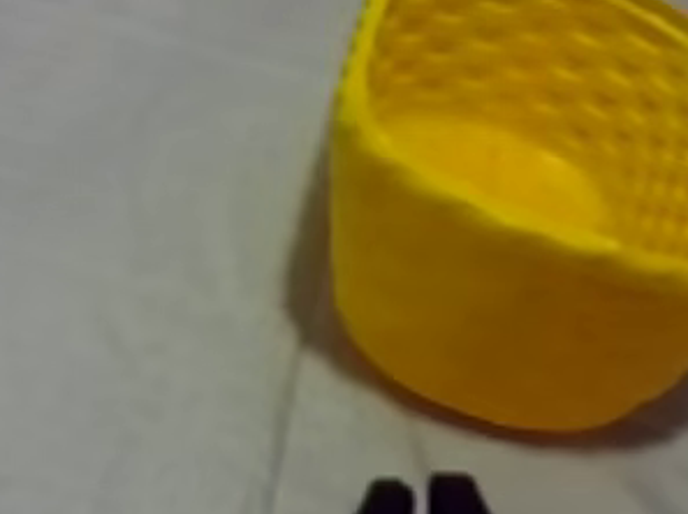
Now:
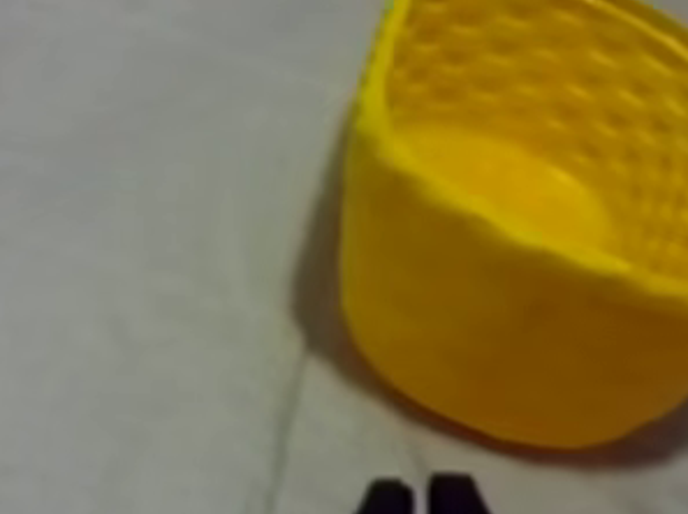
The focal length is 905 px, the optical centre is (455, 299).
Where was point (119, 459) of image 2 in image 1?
[118, 463]
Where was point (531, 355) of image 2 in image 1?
[525, 339]
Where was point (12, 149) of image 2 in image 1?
[0, 159]
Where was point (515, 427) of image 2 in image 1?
[514, 412]
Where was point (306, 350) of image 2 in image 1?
[301, 346]
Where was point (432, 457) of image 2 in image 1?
[432, 447]
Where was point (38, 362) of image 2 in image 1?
[33, 369]
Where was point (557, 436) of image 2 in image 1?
[556, 420]
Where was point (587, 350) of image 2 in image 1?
[581, 332]
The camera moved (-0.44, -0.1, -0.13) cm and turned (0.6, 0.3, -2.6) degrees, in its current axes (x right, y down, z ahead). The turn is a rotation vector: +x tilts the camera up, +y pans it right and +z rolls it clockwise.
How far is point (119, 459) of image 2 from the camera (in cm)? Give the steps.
Same point in image 1: (118, 463)
Lens distortion: too large to triangulate
Depth ≈ 28.3 cm
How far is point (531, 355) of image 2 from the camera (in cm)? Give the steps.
Same point in image 1: (525, 339)
Lens distortion: small
Without the rotation = (525, 339) rotated by (-0.6, -0.3, 2.6) degrees = (518, 352)
Shift in x = 518 - 531 = -13 px
Pixels from centre = 518 - 455 = 63 px
Depth = (focal length × move right - pixels from centre × move ahead) / shift = (905 × (-0.44) - 63 × (-0.13)) / (-13) = (-398.2 - (-8.19)) / (-13) = -390.01 / (-13) = 30.0 cm
